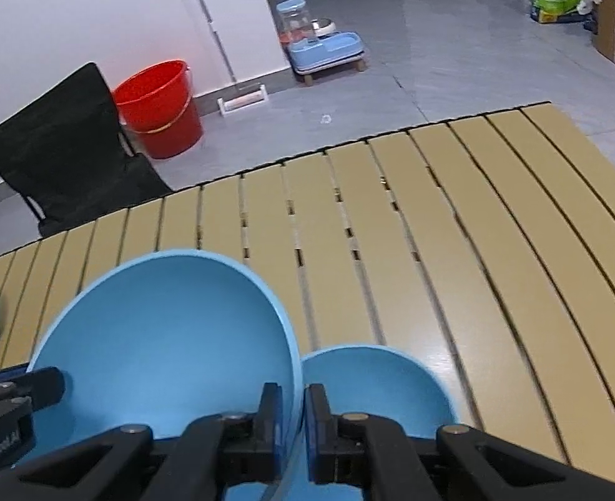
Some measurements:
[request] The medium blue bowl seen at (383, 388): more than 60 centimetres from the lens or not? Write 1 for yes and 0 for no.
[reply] 0
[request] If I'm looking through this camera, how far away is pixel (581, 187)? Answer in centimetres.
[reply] 47.1 centimetres.
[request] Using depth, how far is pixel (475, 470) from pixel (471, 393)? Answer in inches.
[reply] 12.2 inches.
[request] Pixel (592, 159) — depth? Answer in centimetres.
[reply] 50.0 centimetres.
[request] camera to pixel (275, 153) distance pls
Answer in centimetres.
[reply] 156.6 centimetres.
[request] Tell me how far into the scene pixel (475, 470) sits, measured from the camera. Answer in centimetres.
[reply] 7.0 centimetres.
